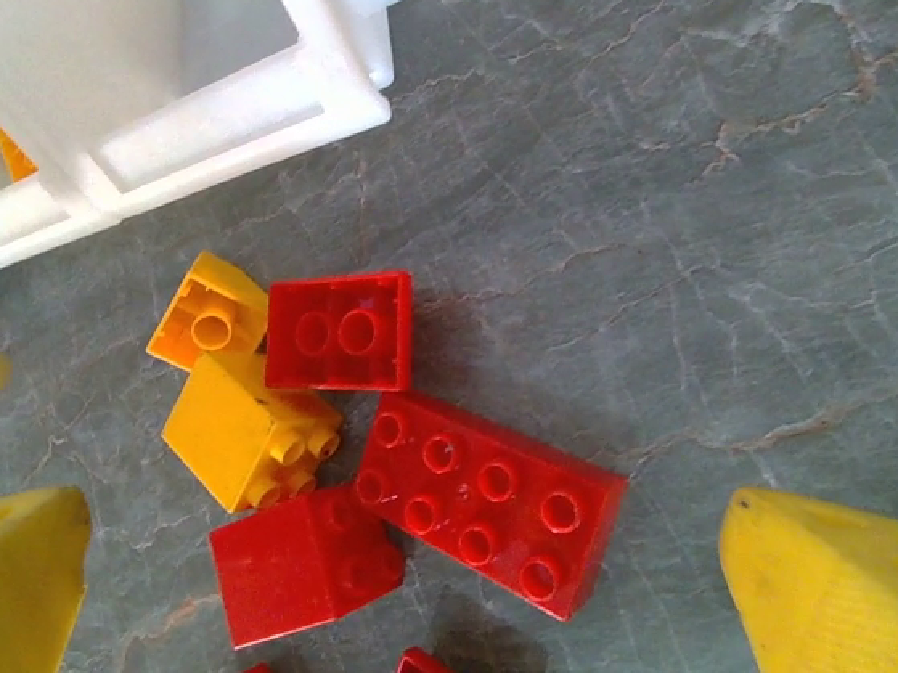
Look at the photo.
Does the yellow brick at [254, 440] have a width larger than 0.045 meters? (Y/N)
N
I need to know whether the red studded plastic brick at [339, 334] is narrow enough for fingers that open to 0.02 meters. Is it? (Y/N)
N
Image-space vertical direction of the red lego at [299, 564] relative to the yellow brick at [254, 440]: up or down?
down
